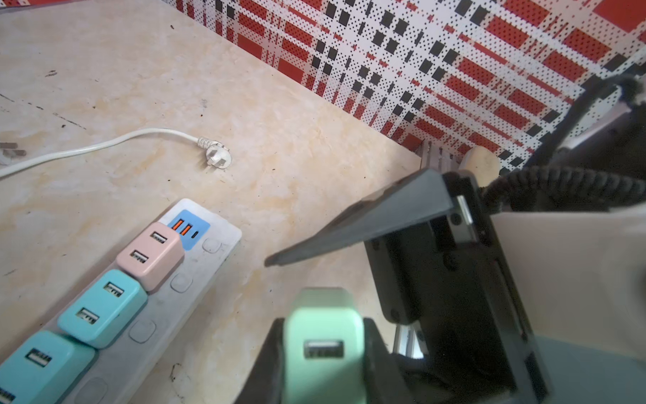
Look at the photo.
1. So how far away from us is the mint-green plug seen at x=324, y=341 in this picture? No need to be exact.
7 centimetres or so.
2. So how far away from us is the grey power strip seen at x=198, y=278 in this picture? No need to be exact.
23 centimetres or so.
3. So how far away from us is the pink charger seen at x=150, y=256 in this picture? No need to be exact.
19 centimetres or so.
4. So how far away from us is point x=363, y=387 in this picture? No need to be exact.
7 centimetres or so.
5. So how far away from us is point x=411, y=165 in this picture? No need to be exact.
51 centimetres or so.
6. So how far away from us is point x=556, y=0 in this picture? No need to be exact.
37 centimetres or so.
